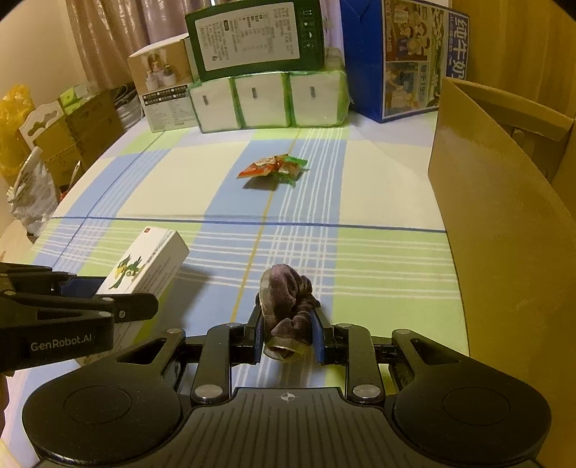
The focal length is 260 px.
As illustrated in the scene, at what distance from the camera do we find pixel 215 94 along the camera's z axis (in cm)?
37.4

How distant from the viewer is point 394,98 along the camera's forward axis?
368 millimetres

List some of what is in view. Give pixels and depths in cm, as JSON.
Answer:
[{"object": "green carton", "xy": [255, 39], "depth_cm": 30.1}, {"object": "dark purple scrunchie", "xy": [288, 306], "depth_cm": 13.6}, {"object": "open cardboard box", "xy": [504, 233], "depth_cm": 12.2}, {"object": "blue carton", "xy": [403, 57], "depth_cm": 31.6}]

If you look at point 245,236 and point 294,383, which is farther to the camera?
point 245,236

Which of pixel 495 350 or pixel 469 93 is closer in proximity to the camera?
pixel 495 350

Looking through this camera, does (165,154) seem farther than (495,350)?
Yes

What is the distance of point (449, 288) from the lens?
7.82 inches

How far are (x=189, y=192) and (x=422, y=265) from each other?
281 mm

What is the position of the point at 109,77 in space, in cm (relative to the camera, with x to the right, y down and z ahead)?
(-117.1, -113.8, 122.1)

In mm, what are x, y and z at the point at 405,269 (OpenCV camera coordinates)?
(102, 17, 217)

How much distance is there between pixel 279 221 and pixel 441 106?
213 millimetres

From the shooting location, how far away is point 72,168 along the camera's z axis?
85.7 centimetres

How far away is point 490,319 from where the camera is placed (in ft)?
0.435

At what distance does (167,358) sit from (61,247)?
0.374 m

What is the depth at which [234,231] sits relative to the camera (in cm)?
26.9

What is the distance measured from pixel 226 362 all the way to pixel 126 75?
1.889 metres

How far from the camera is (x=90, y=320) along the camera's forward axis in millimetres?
95

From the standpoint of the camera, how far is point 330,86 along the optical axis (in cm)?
33.9
